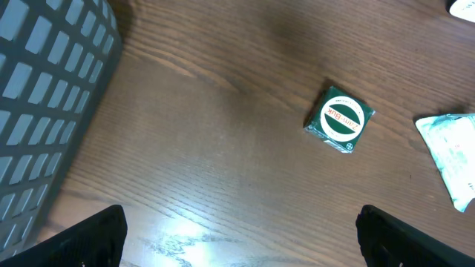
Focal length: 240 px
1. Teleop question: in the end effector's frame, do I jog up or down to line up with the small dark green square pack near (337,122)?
You'd move down.
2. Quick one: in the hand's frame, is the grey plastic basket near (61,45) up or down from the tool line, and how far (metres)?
Go 0.051 m up.
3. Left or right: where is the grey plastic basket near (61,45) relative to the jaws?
For the grey plastic basket near (61,45), it's left.
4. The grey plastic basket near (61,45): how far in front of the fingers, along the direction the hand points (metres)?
Around 0.140 m forward.
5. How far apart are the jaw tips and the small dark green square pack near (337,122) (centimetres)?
Looks like 24.1 cm.
